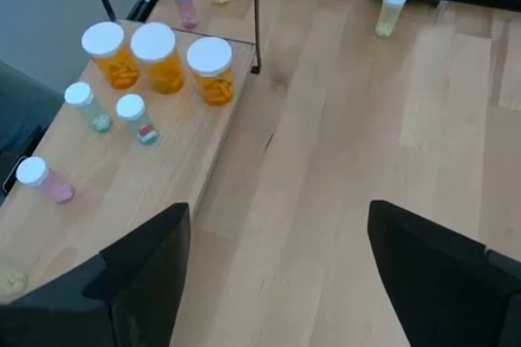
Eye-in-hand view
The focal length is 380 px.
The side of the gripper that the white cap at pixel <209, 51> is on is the left.
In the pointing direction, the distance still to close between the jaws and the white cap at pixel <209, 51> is 11.8 inches.
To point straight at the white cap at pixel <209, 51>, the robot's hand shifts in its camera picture up.
